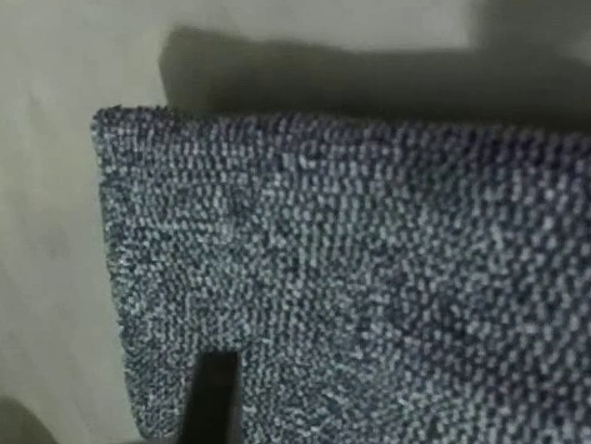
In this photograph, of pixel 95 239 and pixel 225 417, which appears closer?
pixel 225 417

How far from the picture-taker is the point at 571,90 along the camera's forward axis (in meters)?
0.193

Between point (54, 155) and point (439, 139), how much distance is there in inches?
9.86

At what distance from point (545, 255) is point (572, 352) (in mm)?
19

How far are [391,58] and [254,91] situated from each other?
0.060m

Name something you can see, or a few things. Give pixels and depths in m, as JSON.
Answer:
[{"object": "towel", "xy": [372, 288], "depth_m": 0.210}]

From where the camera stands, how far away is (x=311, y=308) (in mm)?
231

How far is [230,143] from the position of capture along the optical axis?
240 mm

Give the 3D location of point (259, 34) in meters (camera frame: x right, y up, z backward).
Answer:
(-0.010, 0.053, -0.267)

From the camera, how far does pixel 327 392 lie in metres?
0.234

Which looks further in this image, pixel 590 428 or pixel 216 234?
pixel 216 234

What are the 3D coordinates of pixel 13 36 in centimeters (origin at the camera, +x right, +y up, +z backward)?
(-11.7, 7.6, -39.1)

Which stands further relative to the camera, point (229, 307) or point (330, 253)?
point (229, 307)

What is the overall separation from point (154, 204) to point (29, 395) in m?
0.333

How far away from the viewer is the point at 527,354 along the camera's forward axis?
0.179 m

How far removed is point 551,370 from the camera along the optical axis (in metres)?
0.175

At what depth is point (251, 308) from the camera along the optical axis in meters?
0.250

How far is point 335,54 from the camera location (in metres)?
0.245
